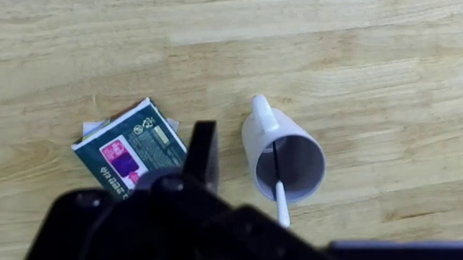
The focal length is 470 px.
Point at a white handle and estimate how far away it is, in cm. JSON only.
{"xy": [263, 113], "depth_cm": 53.0}
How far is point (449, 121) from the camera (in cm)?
70.6
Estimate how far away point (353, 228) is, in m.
0.720
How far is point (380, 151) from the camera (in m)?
0.695
